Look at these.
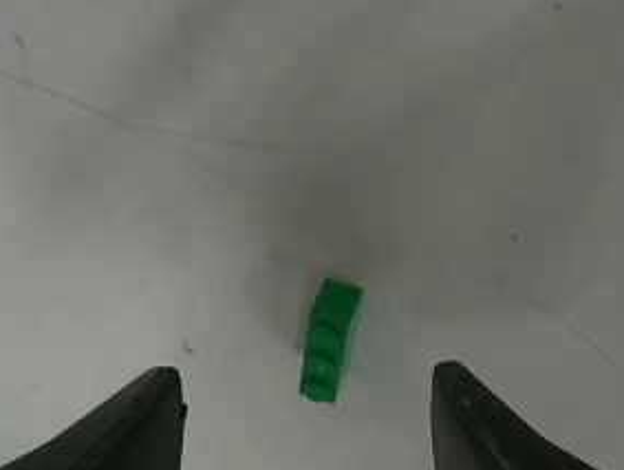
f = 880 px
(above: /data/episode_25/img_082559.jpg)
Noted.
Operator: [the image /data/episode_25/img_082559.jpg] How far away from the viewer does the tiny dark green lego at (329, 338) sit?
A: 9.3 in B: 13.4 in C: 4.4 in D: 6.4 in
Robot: D
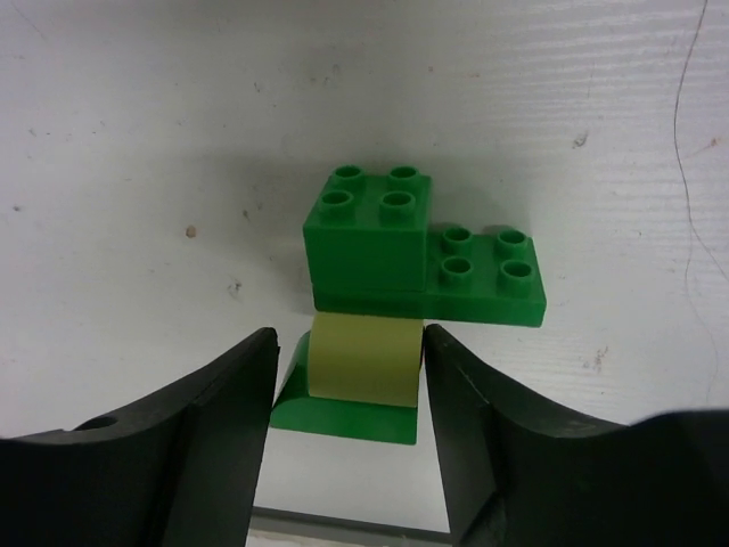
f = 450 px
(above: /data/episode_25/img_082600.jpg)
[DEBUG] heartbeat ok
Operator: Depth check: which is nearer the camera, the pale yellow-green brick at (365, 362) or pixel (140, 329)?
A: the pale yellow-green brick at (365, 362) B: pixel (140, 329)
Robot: A
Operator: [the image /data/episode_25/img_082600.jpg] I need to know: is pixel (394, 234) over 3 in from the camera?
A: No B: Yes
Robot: B
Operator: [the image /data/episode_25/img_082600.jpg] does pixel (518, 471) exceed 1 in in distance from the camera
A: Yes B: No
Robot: A
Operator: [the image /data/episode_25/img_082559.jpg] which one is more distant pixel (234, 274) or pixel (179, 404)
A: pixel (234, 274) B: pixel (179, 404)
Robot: A
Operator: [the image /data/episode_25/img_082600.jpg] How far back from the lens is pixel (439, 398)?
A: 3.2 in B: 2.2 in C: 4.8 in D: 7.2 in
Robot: C
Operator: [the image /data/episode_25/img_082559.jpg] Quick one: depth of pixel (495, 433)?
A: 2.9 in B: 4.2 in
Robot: B
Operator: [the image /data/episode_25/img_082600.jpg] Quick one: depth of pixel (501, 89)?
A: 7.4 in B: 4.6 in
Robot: B
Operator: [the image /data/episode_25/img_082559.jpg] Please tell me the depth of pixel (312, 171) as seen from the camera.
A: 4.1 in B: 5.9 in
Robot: B
